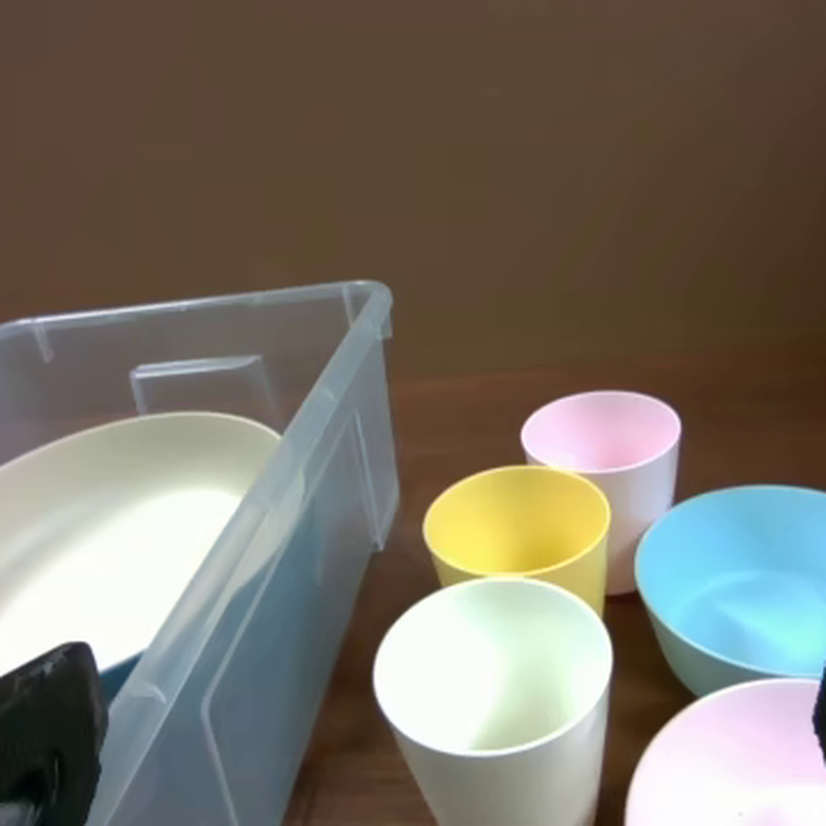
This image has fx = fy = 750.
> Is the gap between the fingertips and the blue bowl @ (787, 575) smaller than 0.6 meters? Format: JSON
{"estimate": true}
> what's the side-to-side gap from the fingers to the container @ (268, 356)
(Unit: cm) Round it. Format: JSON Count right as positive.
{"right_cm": -13}
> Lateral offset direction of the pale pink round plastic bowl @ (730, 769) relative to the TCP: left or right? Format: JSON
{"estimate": "right"}
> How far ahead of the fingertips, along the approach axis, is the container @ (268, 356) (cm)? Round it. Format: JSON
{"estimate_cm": 36}
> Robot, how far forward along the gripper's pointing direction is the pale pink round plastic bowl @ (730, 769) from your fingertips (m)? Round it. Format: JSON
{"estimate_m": 0.11}
